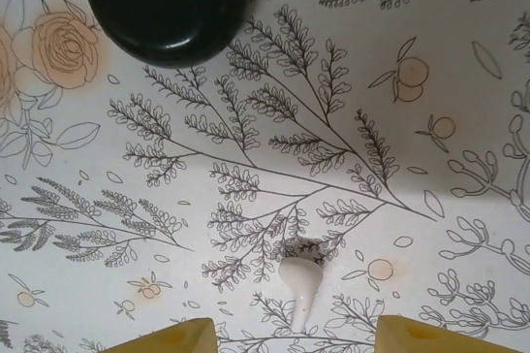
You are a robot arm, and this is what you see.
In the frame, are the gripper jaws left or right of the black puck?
right

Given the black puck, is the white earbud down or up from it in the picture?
down

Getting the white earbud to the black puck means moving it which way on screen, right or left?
left

